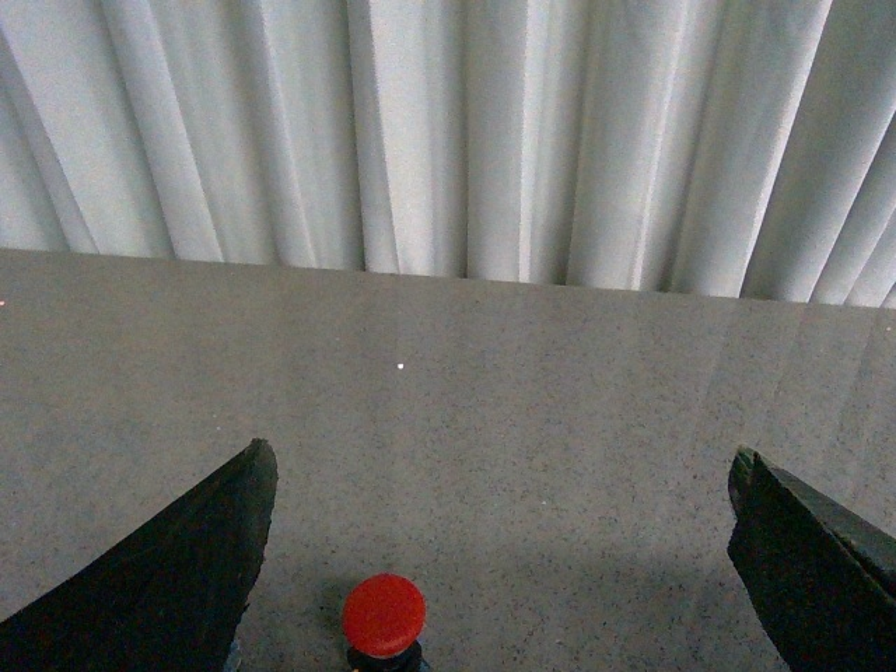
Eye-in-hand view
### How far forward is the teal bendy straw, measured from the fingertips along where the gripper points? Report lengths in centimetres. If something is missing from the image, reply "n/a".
n/a

